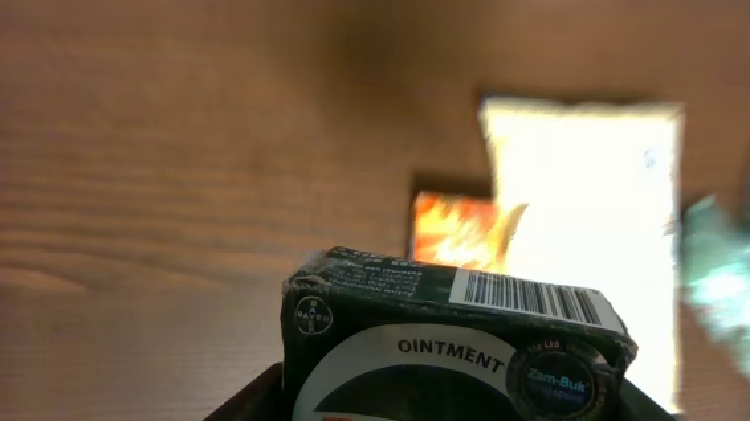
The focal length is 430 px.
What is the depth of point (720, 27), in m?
0.304
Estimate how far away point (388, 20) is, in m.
0.263
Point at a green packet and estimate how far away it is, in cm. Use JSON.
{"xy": [455, 364], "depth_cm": 7.1}
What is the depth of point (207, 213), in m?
0.250
